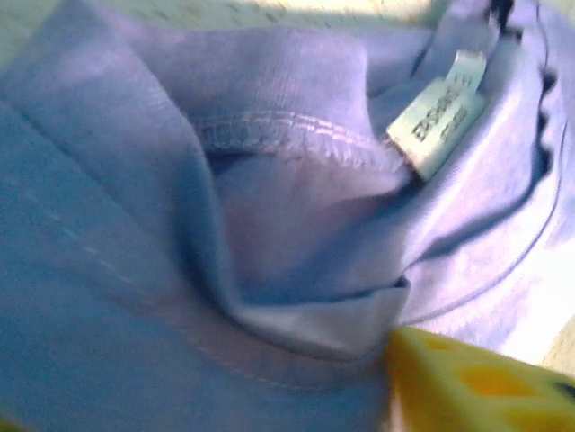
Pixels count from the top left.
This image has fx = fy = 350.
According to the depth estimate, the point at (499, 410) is 56 millimetres from the camera.
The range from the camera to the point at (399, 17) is 143 millimetres.
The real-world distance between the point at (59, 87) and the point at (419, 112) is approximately 106 millimetres.
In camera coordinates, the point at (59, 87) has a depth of 71 millimetres.
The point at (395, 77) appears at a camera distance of 136 millimetres.
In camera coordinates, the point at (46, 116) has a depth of 70 millimetres.
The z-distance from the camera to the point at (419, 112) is 122 millimetres.
